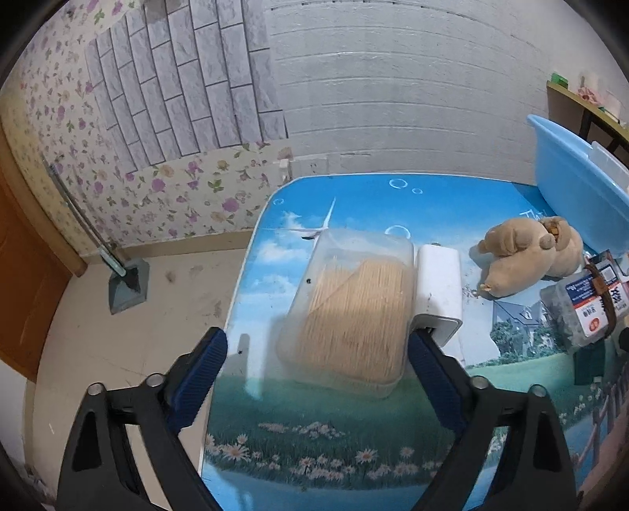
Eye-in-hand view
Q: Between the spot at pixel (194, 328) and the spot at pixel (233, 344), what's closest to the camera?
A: The spot at pixel (233, 344)
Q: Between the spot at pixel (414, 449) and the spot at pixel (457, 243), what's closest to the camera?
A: The spot at pixel (414, 449)
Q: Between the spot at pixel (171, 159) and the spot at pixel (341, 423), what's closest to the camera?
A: The spot at pixel (341, 423)
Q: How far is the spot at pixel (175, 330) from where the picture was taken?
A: 776 mm
